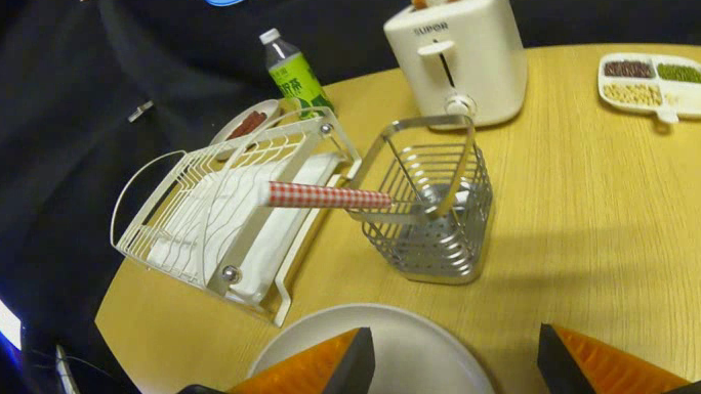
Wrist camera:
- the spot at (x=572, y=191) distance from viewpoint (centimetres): 23.7
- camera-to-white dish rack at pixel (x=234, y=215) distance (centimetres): 47.8
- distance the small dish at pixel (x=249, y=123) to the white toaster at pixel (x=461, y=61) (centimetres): 55.6
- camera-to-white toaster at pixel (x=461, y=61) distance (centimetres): 29.6
